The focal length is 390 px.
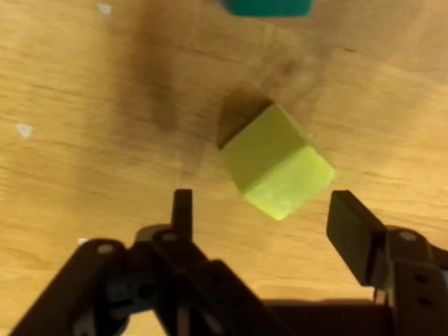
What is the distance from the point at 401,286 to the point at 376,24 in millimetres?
114

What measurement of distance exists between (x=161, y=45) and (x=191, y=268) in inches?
3.50

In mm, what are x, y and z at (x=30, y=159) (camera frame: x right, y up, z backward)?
(-83, 4, -164)

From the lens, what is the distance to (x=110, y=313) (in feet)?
0.360

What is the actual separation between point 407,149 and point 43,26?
184mm

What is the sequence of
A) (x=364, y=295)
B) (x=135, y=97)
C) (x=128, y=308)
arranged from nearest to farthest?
(x=128, y=308), (x=135, y=97), (x=364, y=295)

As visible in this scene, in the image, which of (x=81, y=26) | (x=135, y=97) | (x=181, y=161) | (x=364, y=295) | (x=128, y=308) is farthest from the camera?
(x=364, y=295)

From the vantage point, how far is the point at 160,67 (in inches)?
6.06

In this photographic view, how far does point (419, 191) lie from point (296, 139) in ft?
0.415

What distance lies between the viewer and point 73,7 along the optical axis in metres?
0.132

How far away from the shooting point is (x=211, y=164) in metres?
0.191

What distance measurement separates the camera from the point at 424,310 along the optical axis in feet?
0.281

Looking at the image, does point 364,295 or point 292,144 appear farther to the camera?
point 364,295

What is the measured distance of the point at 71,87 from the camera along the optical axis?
0.149 metres

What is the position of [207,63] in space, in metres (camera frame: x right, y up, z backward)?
(-0.007, 0.041, -0.158)

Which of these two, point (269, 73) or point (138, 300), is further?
point (269, 73)

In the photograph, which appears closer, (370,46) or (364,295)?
(370,46)

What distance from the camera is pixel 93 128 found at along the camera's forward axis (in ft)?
0.532

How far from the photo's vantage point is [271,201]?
0.548 feet

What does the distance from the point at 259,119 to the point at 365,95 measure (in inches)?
2.10

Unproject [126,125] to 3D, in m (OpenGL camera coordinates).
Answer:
(-0.041, 0.018, -0.166)

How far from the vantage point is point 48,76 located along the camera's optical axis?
5.67 inches

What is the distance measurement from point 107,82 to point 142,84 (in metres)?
0.014
